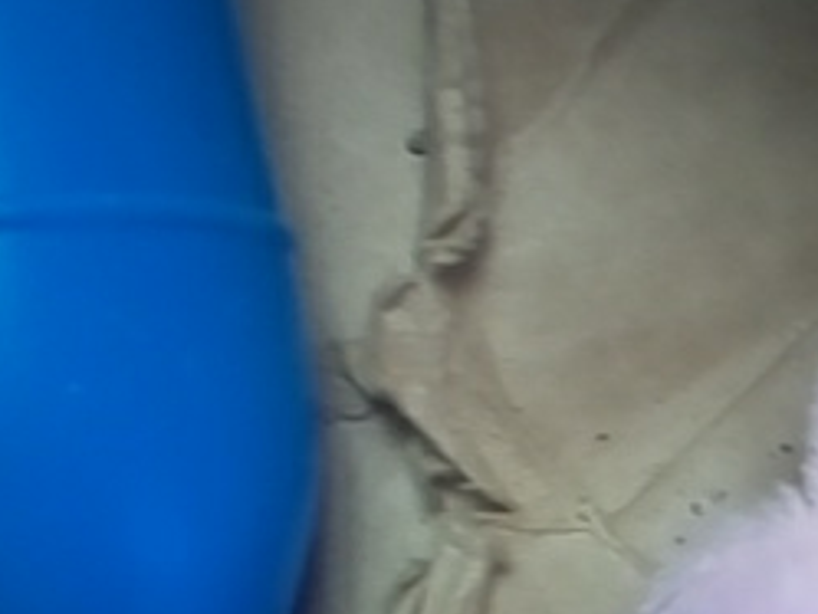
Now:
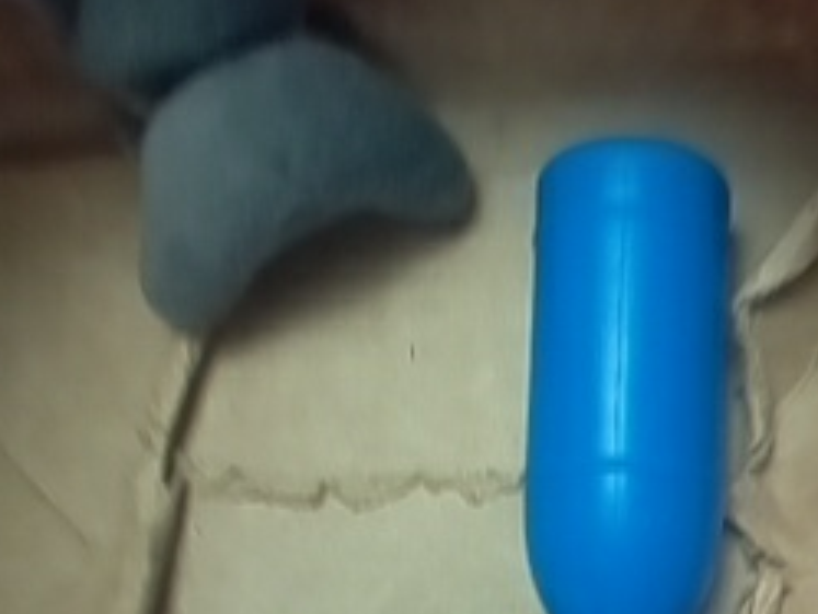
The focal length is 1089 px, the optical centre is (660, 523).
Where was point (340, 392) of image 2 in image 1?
out of view
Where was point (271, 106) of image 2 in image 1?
out of view
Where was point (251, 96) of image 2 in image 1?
out of view
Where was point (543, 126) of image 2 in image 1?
out of view
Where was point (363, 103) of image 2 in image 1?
out of view
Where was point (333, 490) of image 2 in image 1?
out of view
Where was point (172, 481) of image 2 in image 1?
out of view
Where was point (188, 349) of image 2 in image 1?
out of view
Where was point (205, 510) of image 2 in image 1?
out of view
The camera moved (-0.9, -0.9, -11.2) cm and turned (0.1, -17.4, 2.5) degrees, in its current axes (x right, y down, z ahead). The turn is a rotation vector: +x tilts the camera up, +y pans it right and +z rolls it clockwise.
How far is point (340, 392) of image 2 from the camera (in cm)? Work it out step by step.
Same point in image 1: out of view, so can't triangulate
Depth by eye ≈ 21.0 cm
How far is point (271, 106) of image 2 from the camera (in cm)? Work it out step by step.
Same point in image 1: out of view, so can't triangulate
Depth by eye ≈ 17.5 cm
